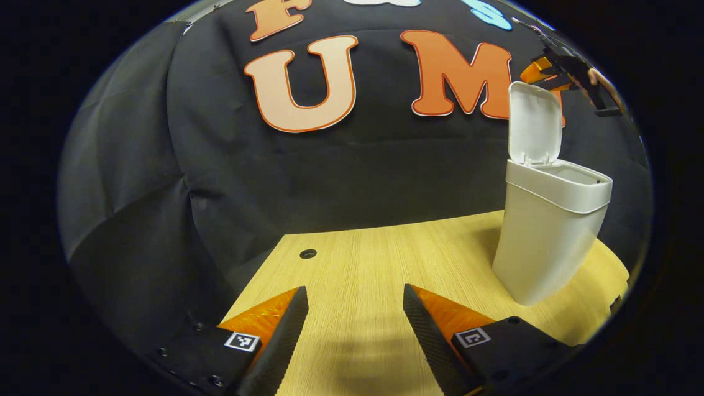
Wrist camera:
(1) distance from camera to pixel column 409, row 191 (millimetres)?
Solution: 525
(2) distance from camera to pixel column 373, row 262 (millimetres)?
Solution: 482
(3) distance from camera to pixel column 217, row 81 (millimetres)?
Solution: 384
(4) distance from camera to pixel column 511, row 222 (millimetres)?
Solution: 293
